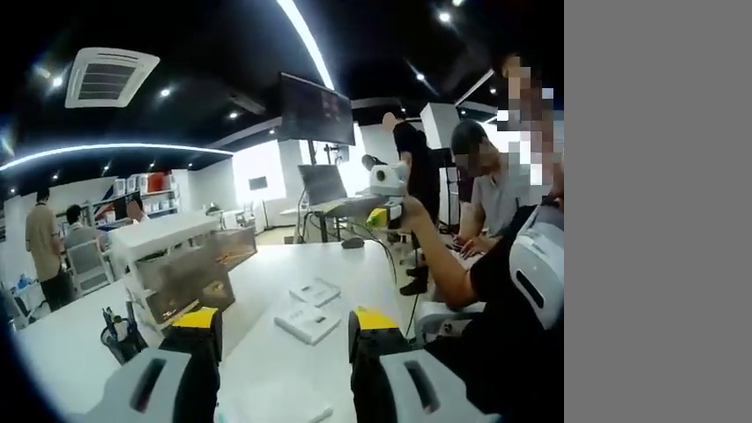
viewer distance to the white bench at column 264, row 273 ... 62 cm
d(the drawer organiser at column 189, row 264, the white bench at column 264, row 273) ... 32 cm
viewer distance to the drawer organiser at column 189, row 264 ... 33 cm
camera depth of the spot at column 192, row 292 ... 33 cm
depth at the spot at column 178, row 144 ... 365 cm
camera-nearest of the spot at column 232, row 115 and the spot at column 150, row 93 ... The spot at column 150, row 93
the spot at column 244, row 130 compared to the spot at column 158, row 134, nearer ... The spot at column 158, row 134
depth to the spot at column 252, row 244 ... 37 cm
